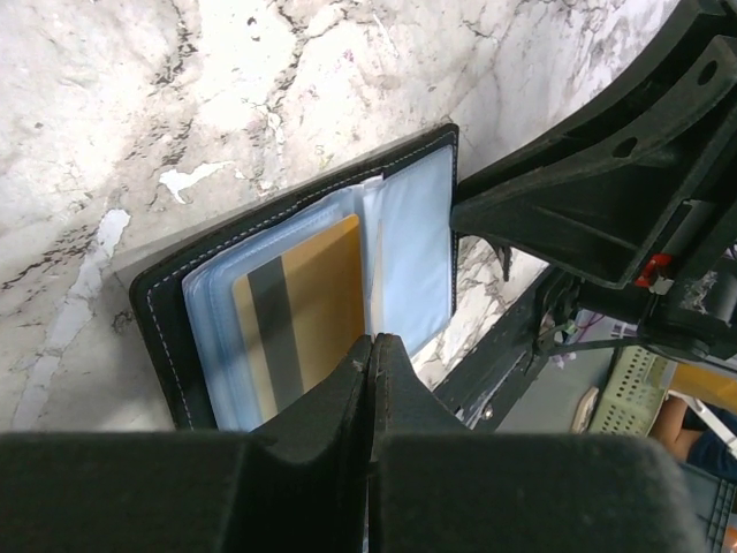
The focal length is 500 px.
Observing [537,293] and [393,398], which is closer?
[393,398]

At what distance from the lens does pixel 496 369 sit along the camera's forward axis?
37.8cm

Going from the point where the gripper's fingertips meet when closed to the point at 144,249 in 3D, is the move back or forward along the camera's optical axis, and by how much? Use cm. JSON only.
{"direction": "back", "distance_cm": 2.0}

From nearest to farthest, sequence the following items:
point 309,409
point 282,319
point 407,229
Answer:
point 309,409 → point 282,319 → point 407,229

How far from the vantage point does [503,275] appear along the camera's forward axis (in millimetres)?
330

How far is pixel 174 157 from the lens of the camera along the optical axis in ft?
0.42

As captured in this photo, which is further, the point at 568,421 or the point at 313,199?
the point at 568,421

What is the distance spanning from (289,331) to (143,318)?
50 millimetres

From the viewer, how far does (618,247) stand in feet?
0.67

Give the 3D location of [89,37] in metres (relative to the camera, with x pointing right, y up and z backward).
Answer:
(-0.057, 0.049, -0.106)

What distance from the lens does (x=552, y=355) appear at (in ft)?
1.56

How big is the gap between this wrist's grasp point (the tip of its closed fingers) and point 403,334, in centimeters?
8.3

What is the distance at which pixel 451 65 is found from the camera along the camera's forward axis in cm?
20.9

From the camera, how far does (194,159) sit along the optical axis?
0.13 m

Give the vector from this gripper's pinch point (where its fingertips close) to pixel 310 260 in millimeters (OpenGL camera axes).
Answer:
(-21, 25, -15)

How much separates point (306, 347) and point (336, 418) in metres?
0.09

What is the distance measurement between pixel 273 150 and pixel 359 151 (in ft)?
0.13

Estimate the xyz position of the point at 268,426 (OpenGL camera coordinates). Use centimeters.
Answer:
(-1.6, -2.5, -8.3)

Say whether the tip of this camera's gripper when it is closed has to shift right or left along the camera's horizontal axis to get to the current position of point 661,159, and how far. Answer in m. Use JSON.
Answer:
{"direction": "right", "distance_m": 0.102}

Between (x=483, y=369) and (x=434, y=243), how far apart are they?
0.522 feet

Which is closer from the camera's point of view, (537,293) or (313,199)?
(313,199)

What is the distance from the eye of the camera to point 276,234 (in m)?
0.15

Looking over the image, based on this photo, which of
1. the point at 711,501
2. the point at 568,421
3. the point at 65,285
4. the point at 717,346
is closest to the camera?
the point at 65,285

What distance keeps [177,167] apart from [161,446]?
4.26 inches

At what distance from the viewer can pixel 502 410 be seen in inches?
16.29

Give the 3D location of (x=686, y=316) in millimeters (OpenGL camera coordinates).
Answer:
(251, -31, -376)

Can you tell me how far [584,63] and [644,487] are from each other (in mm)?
361
